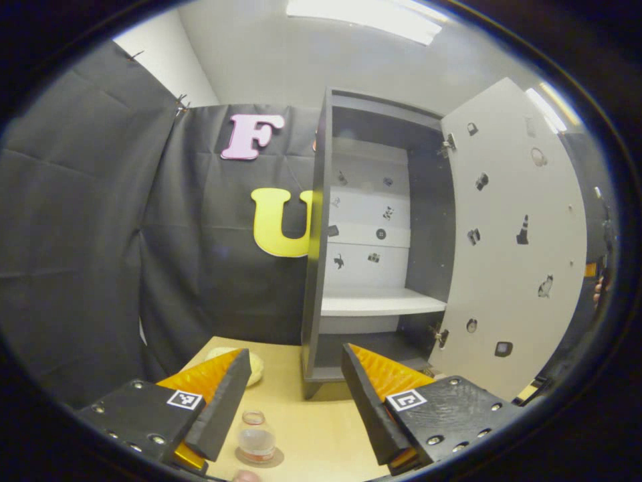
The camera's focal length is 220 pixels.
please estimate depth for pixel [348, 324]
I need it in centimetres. Roughly 71.9 centimetres.
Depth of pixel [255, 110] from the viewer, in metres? Roughly 0.935 metres.
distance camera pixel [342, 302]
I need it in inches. Roughly 21.0 inches.
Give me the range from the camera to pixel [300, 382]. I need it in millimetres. Roughly 543 millimetres.
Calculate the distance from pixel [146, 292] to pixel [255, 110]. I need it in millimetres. Roughly 1194 millimetres.
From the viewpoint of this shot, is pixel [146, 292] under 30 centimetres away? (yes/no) No.
